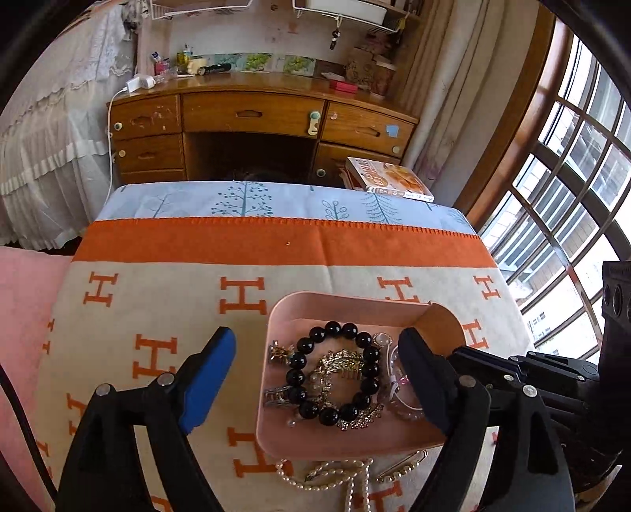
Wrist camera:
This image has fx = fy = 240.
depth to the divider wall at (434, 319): 21.7cm.
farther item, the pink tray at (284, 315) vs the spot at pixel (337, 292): The spot at pixel (337, 292).
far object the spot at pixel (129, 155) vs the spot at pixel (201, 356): The spot at pixel (129, 155).
